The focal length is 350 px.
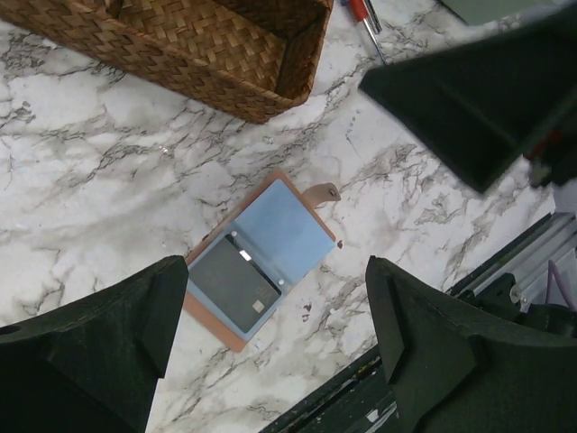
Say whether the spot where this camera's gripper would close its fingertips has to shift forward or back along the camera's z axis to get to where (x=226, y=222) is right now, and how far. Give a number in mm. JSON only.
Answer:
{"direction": "forward", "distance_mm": 192}

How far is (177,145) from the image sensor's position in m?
0.316

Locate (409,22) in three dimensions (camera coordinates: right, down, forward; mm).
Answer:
(149, -251, 442)

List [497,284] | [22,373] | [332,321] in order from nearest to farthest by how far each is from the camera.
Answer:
[22,373], [332,321], [497,284]

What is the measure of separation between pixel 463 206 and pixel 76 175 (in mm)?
478

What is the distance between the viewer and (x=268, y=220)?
0.343 meters

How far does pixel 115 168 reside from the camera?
0.962 feet

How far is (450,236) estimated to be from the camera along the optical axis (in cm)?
49.6

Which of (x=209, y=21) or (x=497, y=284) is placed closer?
(x=209, y=21)

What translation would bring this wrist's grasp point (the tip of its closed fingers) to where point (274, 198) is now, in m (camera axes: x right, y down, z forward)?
(-0.010, -0.041, 0.193)

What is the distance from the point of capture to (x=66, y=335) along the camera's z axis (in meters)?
0.072

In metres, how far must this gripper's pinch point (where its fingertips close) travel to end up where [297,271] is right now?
0.219

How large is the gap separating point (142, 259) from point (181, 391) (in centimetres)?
13.0

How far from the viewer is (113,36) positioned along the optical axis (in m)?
0.235

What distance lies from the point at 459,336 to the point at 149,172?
0.290m

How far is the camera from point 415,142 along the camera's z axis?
456mm

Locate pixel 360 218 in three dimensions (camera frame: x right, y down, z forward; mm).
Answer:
(81, -3, 418)

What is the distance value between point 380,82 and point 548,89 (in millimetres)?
67

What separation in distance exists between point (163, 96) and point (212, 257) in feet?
0.487

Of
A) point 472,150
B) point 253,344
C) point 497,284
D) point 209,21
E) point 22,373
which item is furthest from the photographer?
point 497,284

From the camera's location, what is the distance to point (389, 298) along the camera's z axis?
12.1 cm

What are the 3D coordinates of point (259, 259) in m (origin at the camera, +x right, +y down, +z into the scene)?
(-0.031, 0.037, 0.345)

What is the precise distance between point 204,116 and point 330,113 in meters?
0.142

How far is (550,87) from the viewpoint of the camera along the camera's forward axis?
5.02 inches

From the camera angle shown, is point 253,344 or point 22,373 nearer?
point 22,373

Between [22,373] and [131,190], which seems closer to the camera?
[22,373]

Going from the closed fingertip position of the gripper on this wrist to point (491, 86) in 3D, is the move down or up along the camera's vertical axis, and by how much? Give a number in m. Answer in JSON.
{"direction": "up", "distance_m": 0.072}
